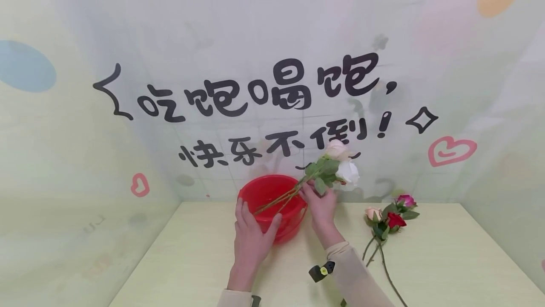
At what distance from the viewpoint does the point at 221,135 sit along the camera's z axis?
0.579m

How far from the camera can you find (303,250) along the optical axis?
58.9 cm

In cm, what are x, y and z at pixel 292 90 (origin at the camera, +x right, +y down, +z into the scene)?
(3.0, -16.3, 49.4)

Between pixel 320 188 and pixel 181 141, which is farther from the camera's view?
pixel 181 141

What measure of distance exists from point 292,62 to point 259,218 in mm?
448

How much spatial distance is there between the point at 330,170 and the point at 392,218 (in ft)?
0.913

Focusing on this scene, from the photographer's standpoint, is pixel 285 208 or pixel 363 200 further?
pixel 363 200

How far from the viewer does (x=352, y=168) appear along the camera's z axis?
0.496 m

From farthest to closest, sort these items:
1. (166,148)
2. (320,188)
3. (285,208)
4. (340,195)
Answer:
(340,195) → (166,148) → (285,208) → (320,188)

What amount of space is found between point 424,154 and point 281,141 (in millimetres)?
414

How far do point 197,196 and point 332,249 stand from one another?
1.847ft

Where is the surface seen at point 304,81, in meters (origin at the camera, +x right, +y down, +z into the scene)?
(0.059, -0.184, 0.481)

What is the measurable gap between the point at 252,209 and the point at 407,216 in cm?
48.2

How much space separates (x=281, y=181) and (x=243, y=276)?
0.289 m

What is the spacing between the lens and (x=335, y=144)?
510 millimetres

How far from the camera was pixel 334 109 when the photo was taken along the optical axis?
53.0 cm

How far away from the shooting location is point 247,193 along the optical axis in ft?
1.950

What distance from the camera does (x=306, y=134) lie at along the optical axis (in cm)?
57.9

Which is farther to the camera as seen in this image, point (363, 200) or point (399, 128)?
point (363, 200)

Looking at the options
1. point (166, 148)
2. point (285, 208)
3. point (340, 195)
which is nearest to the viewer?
point (285, 208)

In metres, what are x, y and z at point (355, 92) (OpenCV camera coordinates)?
(0.184, -0.162, 0.497)

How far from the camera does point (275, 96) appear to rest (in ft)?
1.635

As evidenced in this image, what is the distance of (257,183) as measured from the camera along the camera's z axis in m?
0.598
